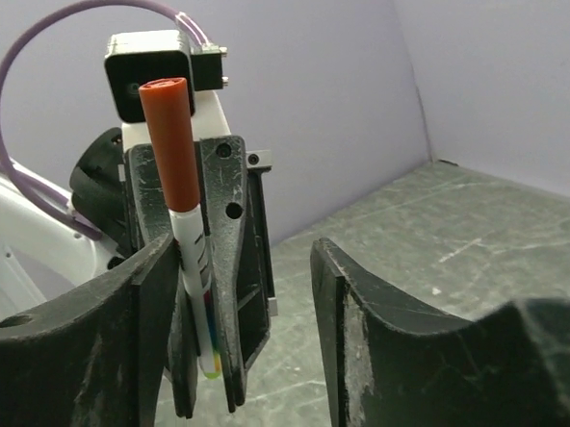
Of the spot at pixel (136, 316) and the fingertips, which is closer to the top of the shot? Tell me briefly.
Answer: The fingertips are closer to the top edge than the spot at pixel (136, 316).
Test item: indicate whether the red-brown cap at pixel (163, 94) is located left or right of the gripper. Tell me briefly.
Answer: It's left for the red-brown cap at pixel (163, 94).
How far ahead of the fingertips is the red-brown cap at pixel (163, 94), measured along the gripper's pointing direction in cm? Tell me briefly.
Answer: Around 0.6 cm to go.
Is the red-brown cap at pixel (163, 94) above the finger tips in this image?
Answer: Yes.
